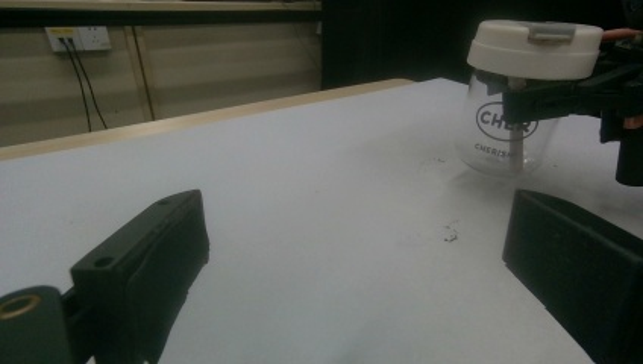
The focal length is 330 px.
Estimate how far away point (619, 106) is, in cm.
21.3
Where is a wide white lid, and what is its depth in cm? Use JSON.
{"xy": [542, 50], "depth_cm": 21.5}
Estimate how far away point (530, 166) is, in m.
0.261
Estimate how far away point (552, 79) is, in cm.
22.0
